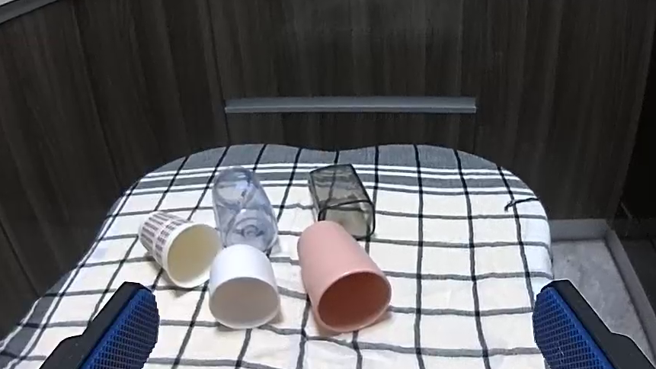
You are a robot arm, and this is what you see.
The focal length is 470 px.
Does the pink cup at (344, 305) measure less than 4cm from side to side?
no

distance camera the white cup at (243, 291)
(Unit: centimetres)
That's 41.2cm.

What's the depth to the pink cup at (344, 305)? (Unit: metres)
About 0.439m from the camera.

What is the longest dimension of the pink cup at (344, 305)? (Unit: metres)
Approximately 0.115m.

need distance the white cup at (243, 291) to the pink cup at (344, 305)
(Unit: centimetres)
Somewhere around 9.9cm.

